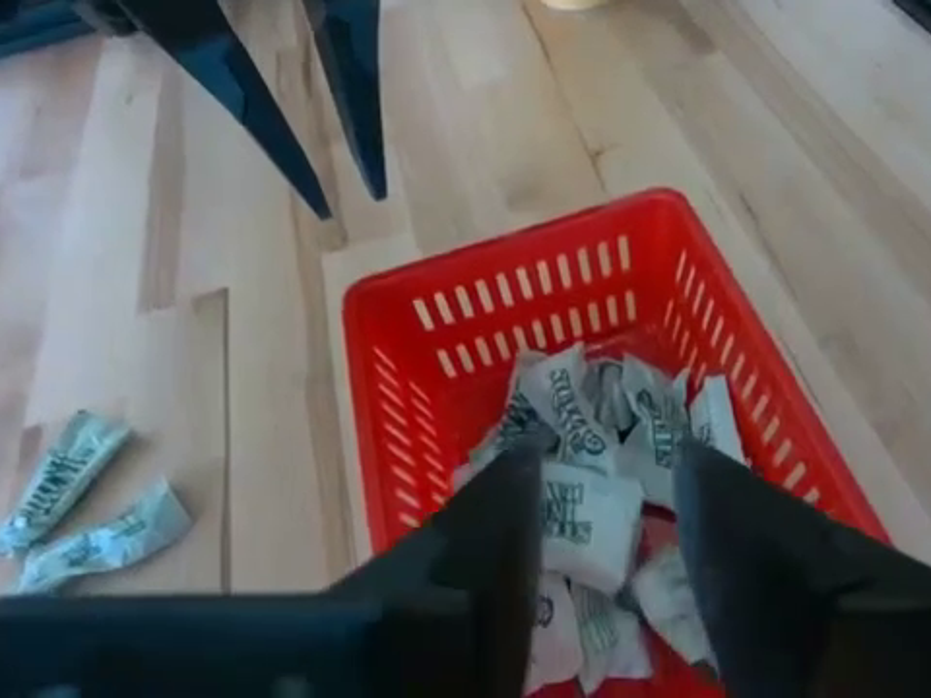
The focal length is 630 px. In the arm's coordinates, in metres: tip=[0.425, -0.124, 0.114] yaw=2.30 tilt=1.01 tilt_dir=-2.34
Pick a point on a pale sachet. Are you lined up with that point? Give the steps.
Pale sachet: at (92, 439)
Spot straight below the gripper: (625, 613)
Error right in the picture: about -0.202 m
Error up in the picture: about 0.072 m
Picture right, in the arm's axes = (cos(yaw), sin(yaw)) = (cos(2.30), sin(2.30)) = (-0.666, 0.746)
Picture up, in the arm's axes = (-sin(yaw), cos(yaw)) = (-0.746, -0.666)
Move = error right * picture right + error up * picture up = -0.202 * (-0.666, 0.746) + 0.072 * (-0.746, -0.666) = (0.081, -0.199) m
Goal = tip + move = (0.425, -0.124) + (0.081, -0.199) = (0.506, -0.323) m
Length of the move = sqrt(0.081^2 + (-0.199)^2) = 0.215 m
Lined up (within 0.02 m)? 0.215 >= 0.02, so no
